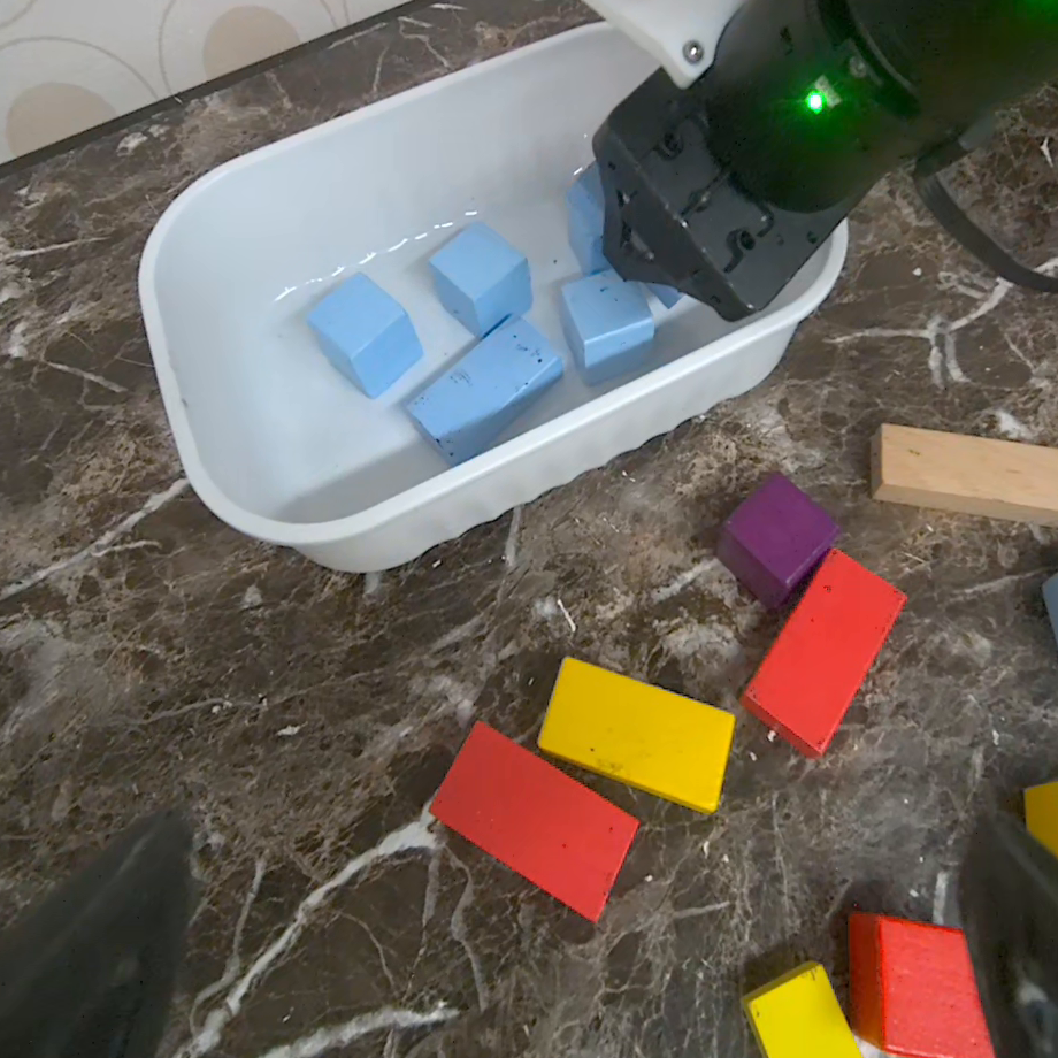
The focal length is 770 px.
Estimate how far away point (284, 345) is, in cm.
34.1
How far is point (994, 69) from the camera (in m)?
0.15
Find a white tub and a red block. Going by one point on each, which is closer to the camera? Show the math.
White tub: at (313, 465), depth ≈ 31.4 cm
Red block: at (512, 805), depth ≈ 24.2 cm
Comparison: 24.2 < 31.4
Closer: red block
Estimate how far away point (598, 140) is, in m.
0.21
